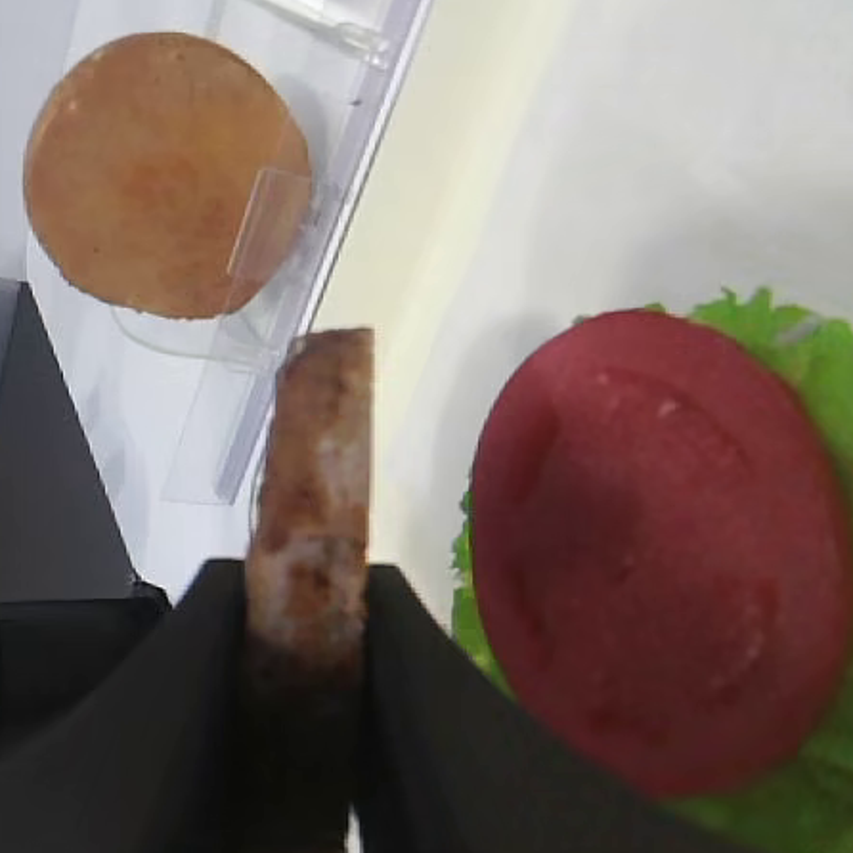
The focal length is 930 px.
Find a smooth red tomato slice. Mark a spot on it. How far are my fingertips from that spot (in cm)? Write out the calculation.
Where the fingertips would meet: at (309, 608), depth ≈ 12.2 cm
Smooth red tomato slice: at (666, 559), depth ≈ 15.3 cm
Forward = object depth - fingertip depth = 15.3 - 12.2 = 3.1 cm
Right of the fingertips ≈ 5.8 cm
Down from the fingertips ≈ -0.2 cm
Straight-line distance = sqrt(forward^2 + right^2 + down^2) = sqrt(3.1^2 + 5.8^2 + (-0.2)^2) = 6.6 cm
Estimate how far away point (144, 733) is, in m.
0.076
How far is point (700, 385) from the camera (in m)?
0.150
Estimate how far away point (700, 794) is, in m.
0.150
